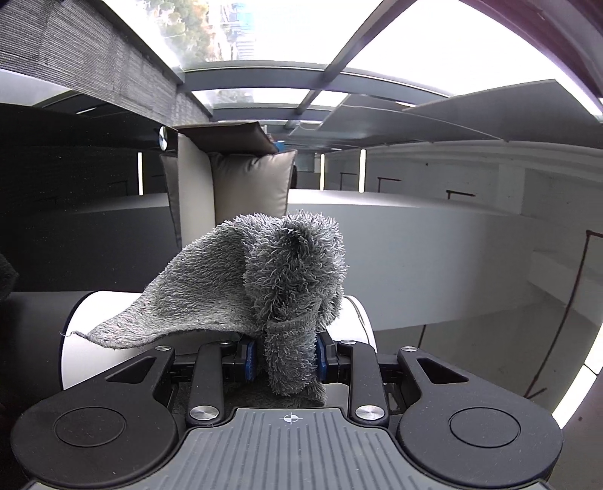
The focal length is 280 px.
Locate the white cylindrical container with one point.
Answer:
[80, 361]

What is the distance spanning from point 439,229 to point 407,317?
0.768 metres

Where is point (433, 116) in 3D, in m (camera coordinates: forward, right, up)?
(2.083, 1.317, 1.356)

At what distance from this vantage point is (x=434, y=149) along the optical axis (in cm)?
409.6

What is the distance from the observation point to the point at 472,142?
3.060 meters

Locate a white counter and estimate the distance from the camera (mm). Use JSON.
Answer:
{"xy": [452, 264], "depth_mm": 2116}

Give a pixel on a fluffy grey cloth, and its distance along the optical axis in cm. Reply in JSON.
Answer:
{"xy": [286, 279], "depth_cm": 10.1}

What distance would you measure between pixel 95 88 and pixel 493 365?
4909mm

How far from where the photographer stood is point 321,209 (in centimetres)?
173.9

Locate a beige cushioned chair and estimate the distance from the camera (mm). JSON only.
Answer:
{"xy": [253, 181], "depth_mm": 1296}

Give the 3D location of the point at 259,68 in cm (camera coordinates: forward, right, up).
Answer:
(175.8, -22.6, 148.6)

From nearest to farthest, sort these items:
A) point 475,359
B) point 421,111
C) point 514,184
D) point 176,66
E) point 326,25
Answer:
1. point 326,25
2. point 176,66
3. point 421,111
4. point 514,184
5. point 475,359

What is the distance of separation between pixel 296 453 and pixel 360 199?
208.2cm

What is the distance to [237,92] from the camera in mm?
2687

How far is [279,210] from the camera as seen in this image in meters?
1.401

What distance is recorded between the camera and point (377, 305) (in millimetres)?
2066

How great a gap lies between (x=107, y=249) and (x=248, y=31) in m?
1.675

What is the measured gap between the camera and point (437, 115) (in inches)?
78.90

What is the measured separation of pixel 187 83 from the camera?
67.66 inches

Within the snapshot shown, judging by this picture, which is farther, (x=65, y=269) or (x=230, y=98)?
(x=230, y=98)
